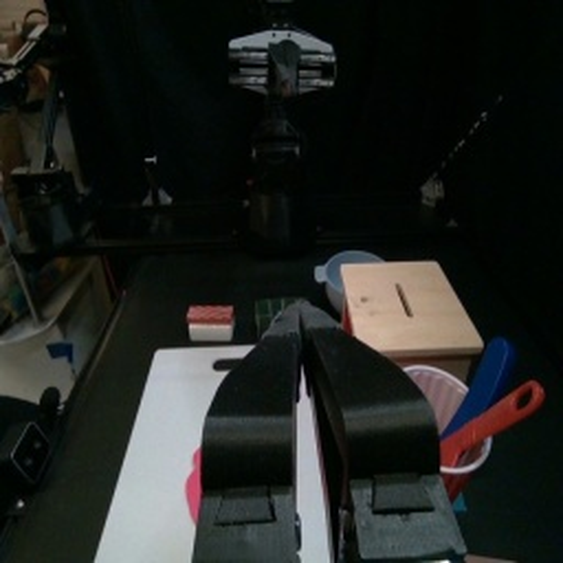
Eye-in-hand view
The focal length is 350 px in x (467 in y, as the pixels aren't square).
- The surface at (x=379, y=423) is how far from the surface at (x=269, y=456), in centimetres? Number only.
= 2.4
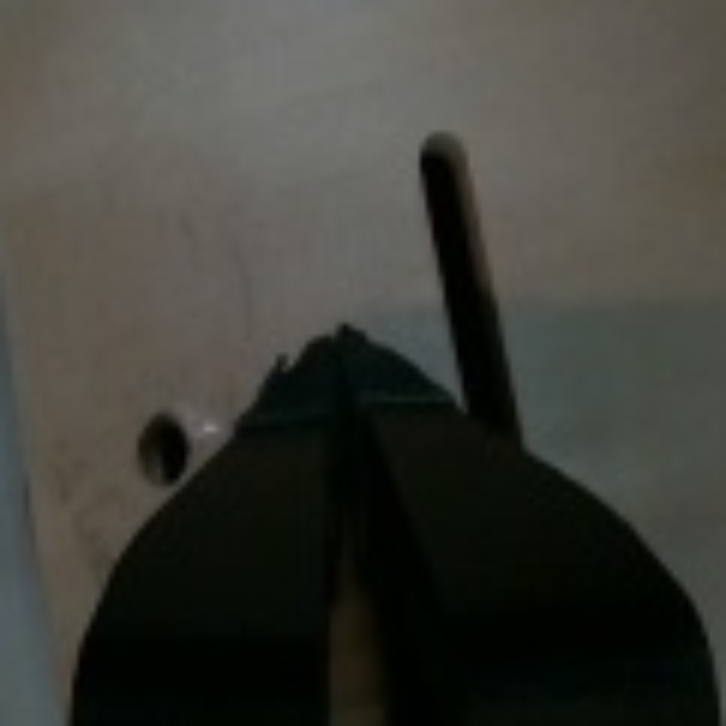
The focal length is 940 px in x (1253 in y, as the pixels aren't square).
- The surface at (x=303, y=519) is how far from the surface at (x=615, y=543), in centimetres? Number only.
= 2.8
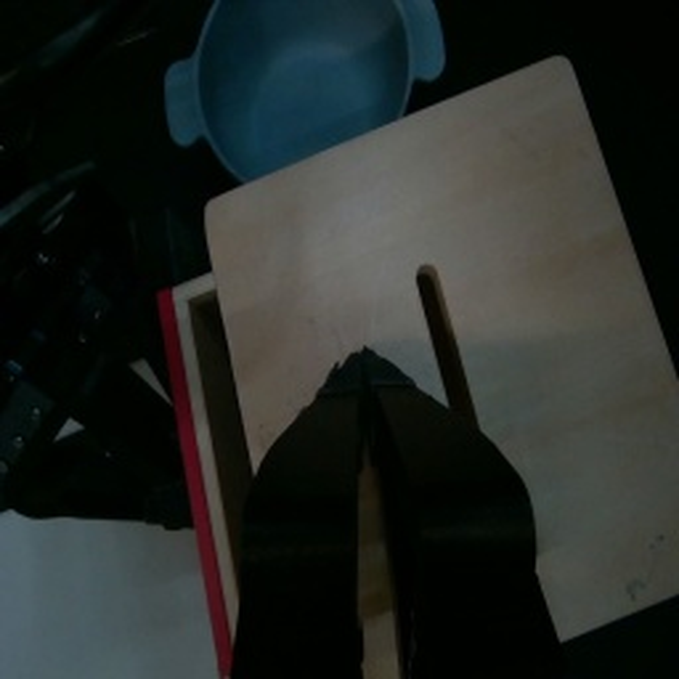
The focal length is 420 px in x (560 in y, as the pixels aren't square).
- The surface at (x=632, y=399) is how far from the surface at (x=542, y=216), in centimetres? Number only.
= 5.3
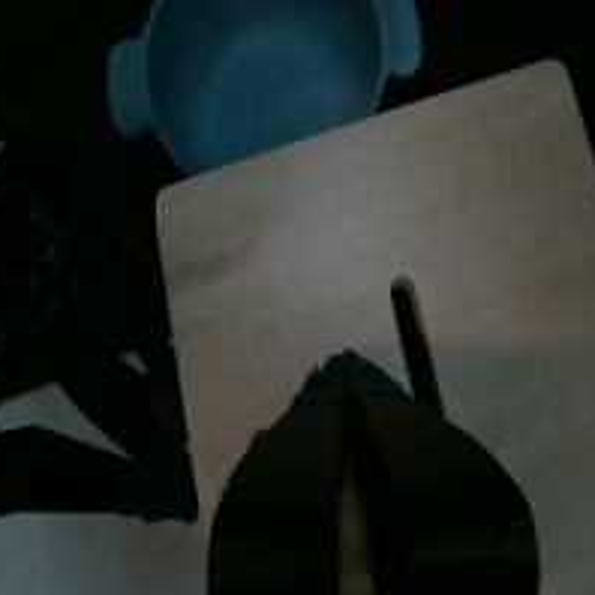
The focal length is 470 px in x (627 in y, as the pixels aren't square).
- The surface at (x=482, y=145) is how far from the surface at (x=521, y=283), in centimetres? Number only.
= 3.5
